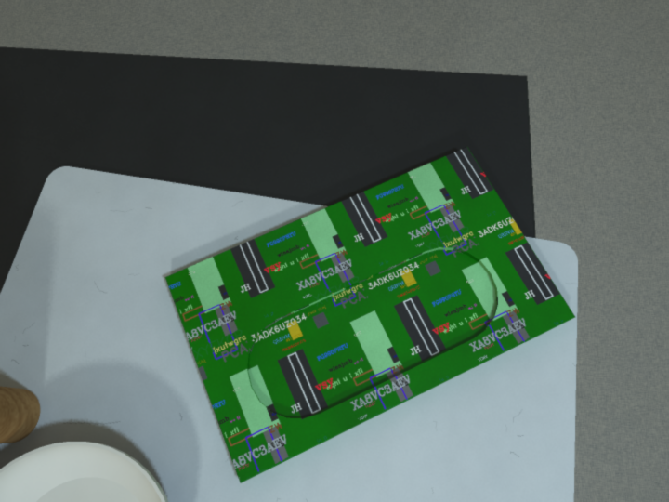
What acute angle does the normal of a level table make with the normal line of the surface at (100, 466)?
35 degrees.
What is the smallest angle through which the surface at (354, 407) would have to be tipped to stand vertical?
90 degrees.
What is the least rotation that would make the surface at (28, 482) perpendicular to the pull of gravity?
40 degrees.
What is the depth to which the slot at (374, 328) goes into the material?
4 mm.
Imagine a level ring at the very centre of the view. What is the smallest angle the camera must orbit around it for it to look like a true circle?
19 degrees.
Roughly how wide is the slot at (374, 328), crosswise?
55 mm.
